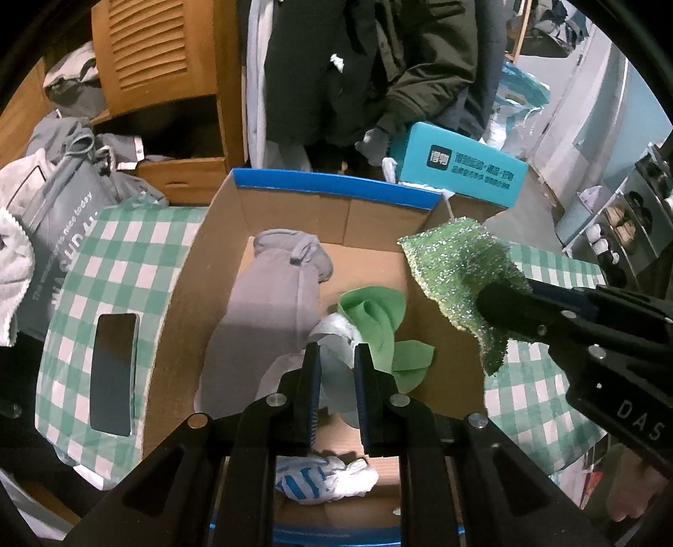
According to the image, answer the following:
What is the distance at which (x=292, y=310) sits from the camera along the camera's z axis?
0.747 ft

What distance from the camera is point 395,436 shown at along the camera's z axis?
6.6 cm

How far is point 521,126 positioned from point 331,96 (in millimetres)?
446

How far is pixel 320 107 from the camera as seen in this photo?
1.427 ft

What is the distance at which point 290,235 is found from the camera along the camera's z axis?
0.825 feet

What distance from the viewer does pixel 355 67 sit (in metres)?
0.37

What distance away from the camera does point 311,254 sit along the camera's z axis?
254mm

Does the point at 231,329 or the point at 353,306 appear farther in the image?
the point at 353,306

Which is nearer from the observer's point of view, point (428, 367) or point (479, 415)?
point (479, 415)

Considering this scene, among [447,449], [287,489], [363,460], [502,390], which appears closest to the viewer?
[447,449]

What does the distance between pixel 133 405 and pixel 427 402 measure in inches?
12.65

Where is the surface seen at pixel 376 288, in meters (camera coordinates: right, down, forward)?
(0.037, 0.004, 0.228)

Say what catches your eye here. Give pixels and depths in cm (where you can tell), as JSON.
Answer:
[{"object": "dark phone", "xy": [114, 375]}, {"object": "white-and-blue crumpled cloth", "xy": [319, 484], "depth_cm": 15.8}, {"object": "open cardboard box", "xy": [294, 210], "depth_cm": 27.6}, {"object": "light green stretchy band", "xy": [378, 329]}, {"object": "grey garment", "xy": [269, 302], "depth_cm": 22.5}]

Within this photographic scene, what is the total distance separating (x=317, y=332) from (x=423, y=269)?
107mm

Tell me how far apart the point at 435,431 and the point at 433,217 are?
23.4cm

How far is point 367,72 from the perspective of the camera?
375mm

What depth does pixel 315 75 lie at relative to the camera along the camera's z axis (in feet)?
1.22

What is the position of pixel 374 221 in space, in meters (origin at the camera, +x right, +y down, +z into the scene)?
(0.045, -0.070, 0.281)
